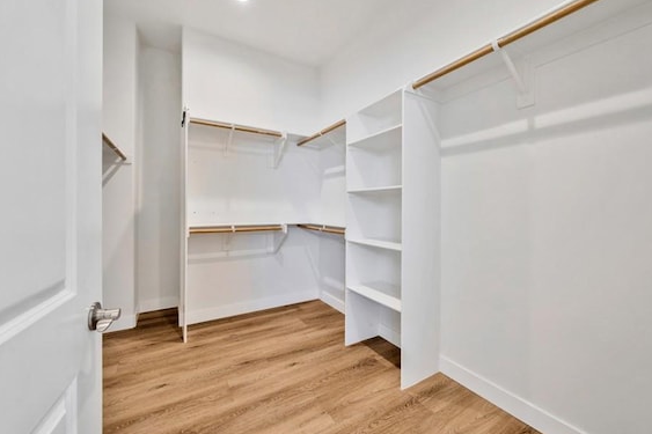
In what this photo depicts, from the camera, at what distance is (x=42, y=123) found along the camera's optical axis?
0.41 metres

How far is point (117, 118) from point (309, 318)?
104 inches

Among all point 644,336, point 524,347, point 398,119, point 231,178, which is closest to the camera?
point 644,336

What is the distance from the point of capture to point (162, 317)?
9.39 feet

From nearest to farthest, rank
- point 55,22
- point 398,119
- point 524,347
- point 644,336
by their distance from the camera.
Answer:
point 55,22, point 644,336, point 524,347, point 398,119

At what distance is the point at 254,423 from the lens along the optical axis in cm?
150

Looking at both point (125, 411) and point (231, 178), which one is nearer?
point (125, 411)

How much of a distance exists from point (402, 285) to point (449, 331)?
519mm

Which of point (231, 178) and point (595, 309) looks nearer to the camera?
point (595, 309)

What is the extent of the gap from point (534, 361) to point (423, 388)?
661 millimetres

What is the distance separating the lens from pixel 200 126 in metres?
2.64

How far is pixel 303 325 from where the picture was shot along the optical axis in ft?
8.65

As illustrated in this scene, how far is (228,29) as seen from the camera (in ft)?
8.49

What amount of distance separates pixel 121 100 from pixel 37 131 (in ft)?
9.02

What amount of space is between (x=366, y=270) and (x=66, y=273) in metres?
2.04

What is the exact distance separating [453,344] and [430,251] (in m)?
0.63

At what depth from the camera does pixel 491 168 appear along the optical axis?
1.60 metres

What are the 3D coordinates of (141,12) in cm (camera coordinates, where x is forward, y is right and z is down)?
(240, -163, -183)

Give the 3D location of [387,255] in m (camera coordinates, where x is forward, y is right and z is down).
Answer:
(2.35, 0.53, 0.32)

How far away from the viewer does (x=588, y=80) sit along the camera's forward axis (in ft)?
3.98

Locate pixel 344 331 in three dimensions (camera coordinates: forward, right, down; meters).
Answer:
(2.48, 0.17, 1.02)

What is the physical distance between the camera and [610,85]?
45.5 inches
